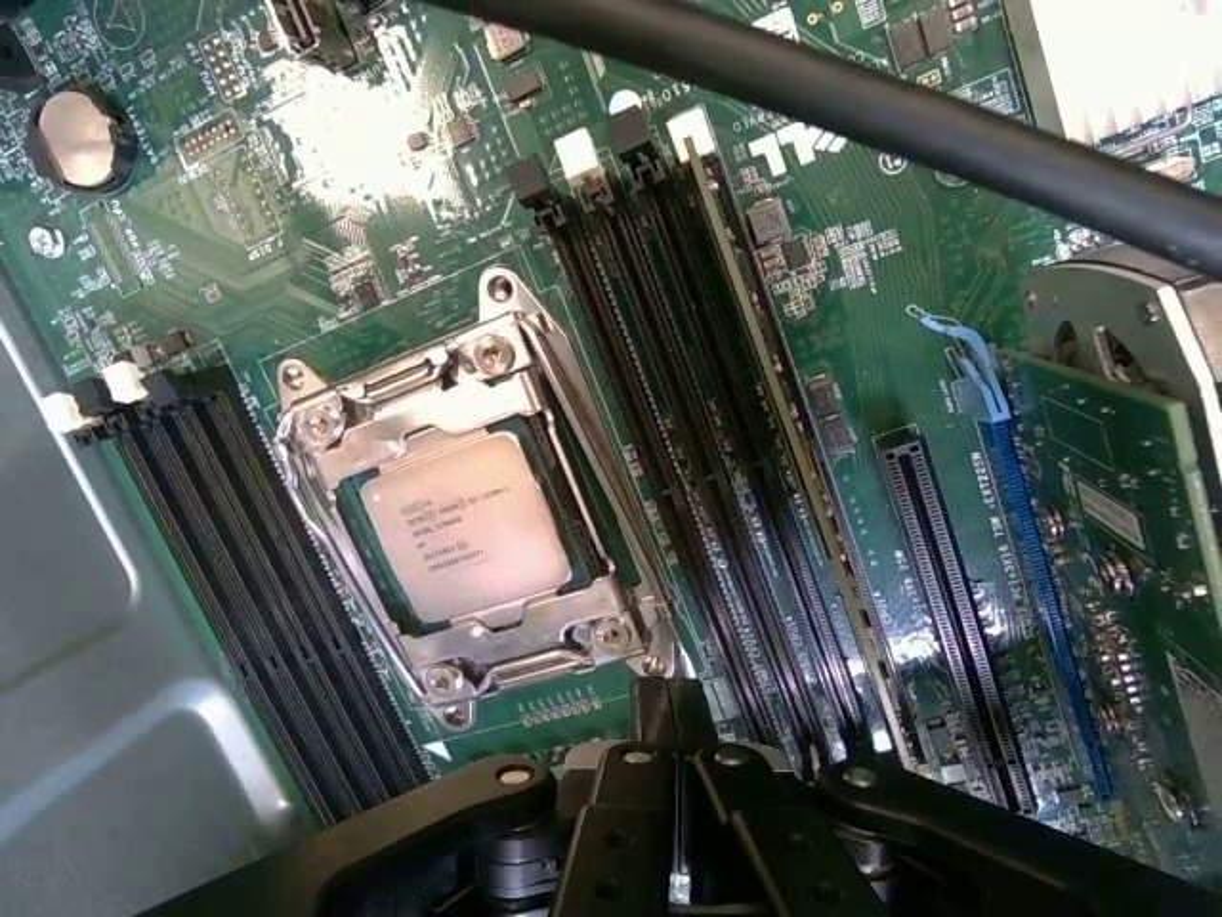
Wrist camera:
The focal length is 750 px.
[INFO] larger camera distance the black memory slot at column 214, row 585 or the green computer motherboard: The black memory slot.
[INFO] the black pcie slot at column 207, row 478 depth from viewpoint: 187 mm.
